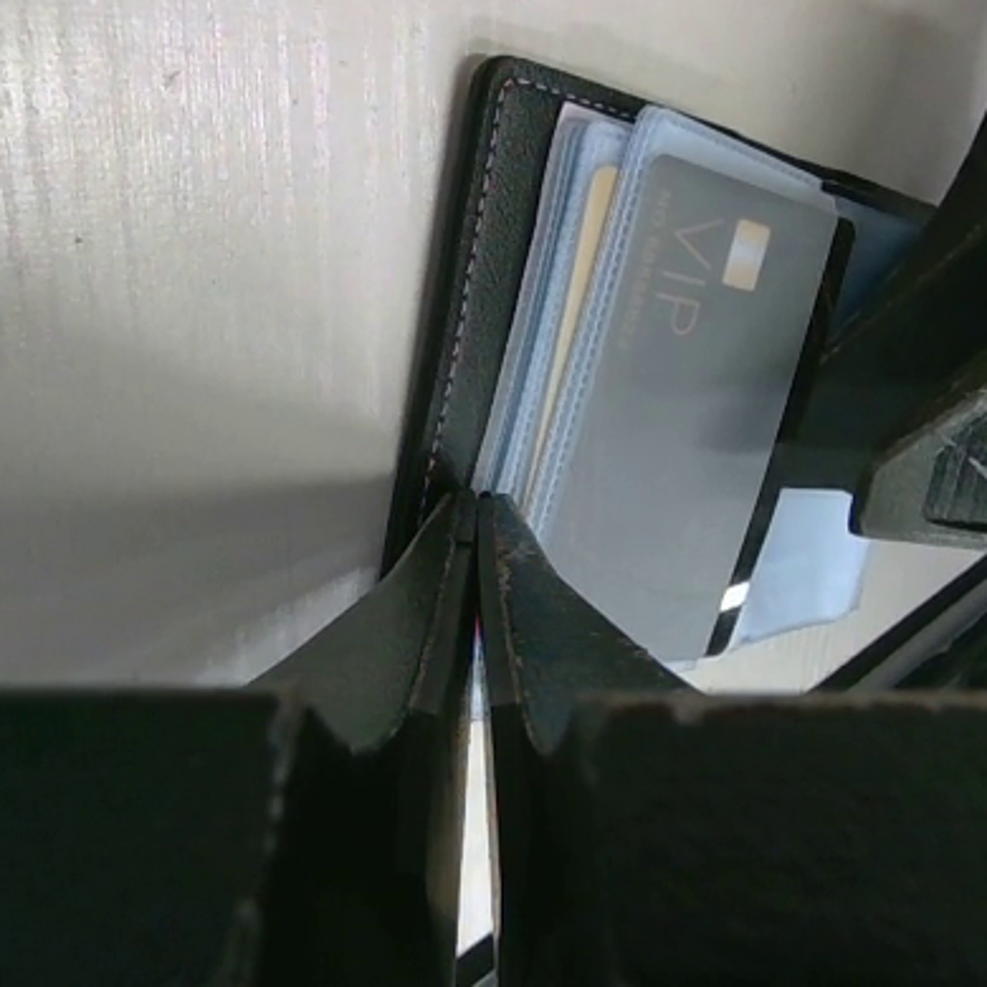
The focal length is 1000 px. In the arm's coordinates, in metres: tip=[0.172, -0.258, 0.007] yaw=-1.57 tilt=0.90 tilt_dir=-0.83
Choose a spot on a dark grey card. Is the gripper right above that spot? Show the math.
Dark grey card: at (720, 279)
Going straight down, the gripper lands at: (454, 505)
Gap right in the picture ≈ 0.047 m
Gap up in the picture ≈ 0.030 m
Picture right, in the arm's axes = (cos(yaw), sin(yaw)) = (cos(-1.57), sin(-1.57)) = (0.001, -1.000)
Picture up, in the arm's axes = (-sin(yaw), cos(yaw)) = (1.000, 0.001)
Move = gap right × picture right + gap up × picture up = 0.047 × (0.001, -1.000) + 0.030 × (1.000, 0.001) = (0.030, -0.047) m
Goal = tip + move = (0.172, -0.258) + (0.030, -0.047) = (0.202, -0.305) m
Length of the move = √(0.030² + (-0.047)²) = 0.056 m
Lined up (within 0.02 m)? 0.056 ≥ 0.02, so no
